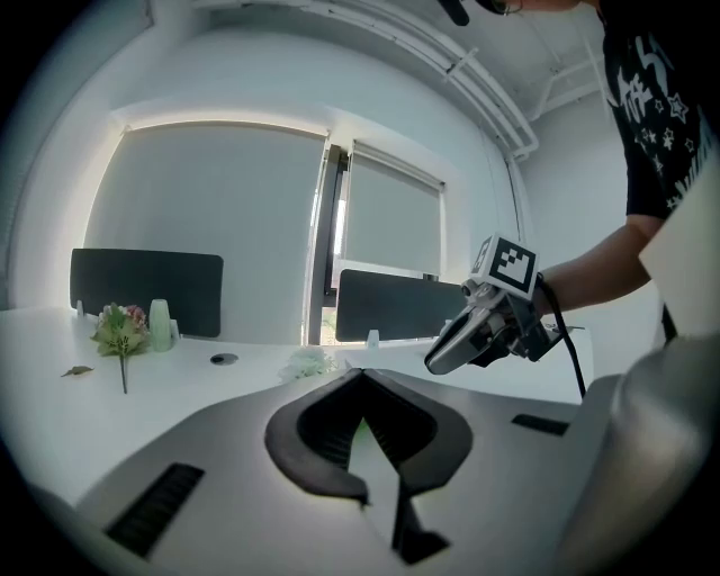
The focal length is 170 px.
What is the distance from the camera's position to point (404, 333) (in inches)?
24.04

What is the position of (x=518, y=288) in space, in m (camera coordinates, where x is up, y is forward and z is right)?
(0.000, 0.147, 0.175)

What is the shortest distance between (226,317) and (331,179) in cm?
80.6

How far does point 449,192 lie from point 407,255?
1.932 ft

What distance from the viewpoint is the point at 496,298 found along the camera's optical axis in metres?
0.16

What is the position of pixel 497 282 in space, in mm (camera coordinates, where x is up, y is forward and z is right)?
(6, 157, 152)

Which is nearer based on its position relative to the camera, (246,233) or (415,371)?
(415,371)

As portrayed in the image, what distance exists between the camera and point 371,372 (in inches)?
3.91

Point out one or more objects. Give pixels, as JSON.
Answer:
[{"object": "small pale green vase", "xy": [160, 325]}]

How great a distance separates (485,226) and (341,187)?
3.257 feet

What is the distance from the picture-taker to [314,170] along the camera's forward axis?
0.67m

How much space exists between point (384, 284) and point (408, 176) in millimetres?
808

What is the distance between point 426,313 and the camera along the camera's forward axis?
0.65 meters

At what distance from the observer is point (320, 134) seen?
66.6cm

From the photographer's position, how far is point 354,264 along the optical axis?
0.84m

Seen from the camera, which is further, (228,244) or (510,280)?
(228,244)

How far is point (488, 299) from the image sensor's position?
0.575 ft

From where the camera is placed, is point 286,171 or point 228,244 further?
point 286,171
